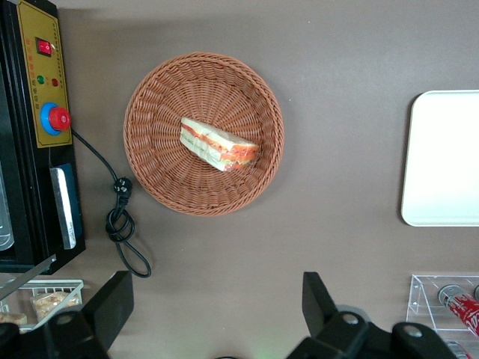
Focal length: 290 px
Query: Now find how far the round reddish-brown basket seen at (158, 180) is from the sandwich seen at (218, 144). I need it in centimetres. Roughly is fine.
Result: My estimate is 17 centimetres.
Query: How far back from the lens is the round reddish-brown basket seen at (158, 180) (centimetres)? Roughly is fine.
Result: The depth is 56 centimetres.
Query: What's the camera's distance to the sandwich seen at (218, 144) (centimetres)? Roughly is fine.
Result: Close to 47 centimetres.
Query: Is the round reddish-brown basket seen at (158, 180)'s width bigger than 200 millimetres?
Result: Yes.
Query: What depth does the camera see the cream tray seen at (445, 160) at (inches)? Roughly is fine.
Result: Close to 22 inches.
